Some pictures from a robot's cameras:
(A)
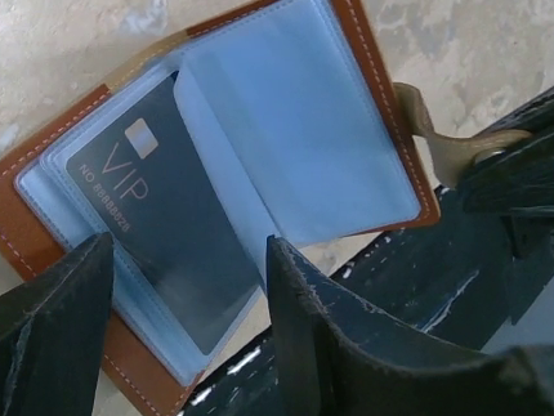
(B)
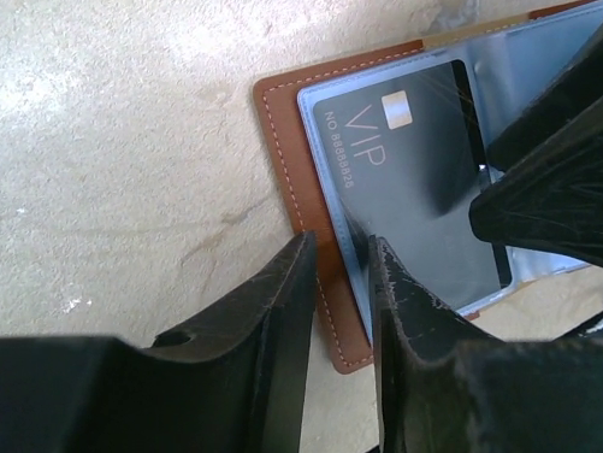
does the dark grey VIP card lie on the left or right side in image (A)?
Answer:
left
